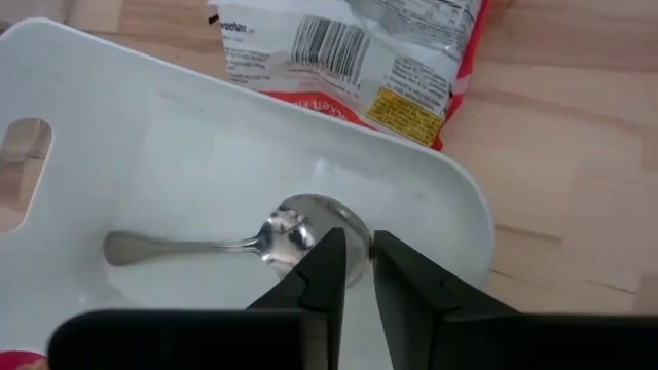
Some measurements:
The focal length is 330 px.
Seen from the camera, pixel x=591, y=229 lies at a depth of 0.149 meters.
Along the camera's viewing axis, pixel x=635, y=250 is 0.145 meters out.
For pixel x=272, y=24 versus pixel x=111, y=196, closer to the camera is pixel x=272, y=24.
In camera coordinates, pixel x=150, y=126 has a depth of 0.194 meters.
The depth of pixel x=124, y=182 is 0.194 meters.
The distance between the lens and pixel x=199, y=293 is 0.193 meters.
